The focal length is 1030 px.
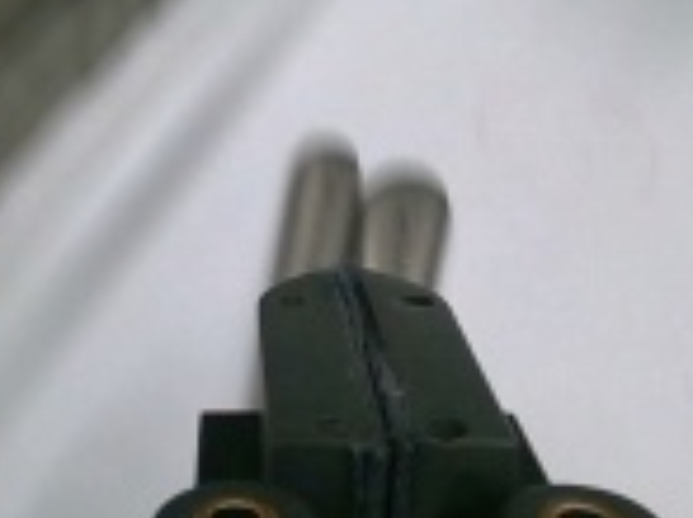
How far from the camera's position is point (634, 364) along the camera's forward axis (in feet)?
0.637

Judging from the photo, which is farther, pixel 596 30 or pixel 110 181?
pixel 596 30

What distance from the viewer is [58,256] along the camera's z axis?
188mm

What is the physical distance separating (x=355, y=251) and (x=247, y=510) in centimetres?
12.8

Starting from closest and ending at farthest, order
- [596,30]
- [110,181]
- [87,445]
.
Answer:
[87,445]
[110,181]
[596,30]

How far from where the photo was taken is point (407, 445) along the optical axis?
7.8cm

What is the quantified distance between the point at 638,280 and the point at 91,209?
10.8 centimetres

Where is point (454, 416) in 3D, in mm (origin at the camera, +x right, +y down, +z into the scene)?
(8, 13, 82)

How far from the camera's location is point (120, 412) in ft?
0.564

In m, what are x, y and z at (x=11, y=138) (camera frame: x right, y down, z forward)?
(-0.065, -0.023, 0.193)

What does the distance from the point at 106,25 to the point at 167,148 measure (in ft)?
0.095

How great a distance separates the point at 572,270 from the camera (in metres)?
0.206

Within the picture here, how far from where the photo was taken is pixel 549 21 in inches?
9.84

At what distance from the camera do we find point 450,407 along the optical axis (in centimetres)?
8.3

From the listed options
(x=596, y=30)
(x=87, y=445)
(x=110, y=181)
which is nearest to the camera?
(x=87, y=445)

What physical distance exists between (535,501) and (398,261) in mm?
122

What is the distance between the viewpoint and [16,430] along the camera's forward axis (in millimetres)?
167

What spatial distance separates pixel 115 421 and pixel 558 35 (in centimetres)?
14.2

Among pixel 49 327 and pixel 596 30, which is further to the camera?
pixel 596 30

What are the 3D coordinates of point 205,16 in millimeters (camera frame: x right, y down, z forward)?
(-33, -55, 234)

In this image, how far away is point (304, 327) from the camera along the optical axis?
96 mm

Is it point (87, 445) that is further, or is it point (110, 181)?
point (110, 181)
